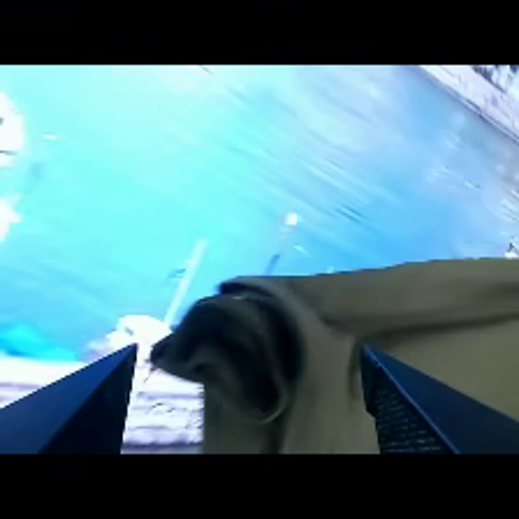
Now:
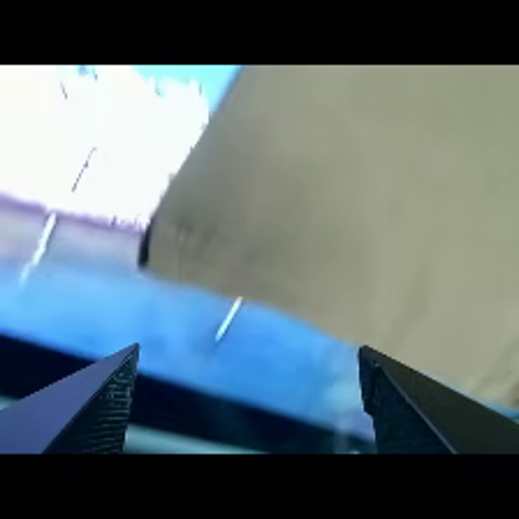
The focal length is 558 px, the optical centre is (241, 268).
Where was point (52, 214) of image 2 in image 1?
out of view
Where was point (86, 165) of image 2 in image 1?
out of view
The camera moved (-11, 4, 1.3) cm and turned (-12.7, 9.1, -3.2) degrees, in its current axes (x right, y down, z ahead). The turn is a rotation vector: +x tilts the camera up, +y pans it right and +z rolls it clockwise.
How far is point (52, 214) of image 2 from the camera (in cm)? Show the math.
In image 1: out of view, so can't triangulate
Estimated depth ≈ 23.9 cm
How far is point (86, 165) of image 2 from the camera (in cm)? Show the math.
In image 1: out of view, so can't triangulate
Estimated depth ≈ 23.8 cm
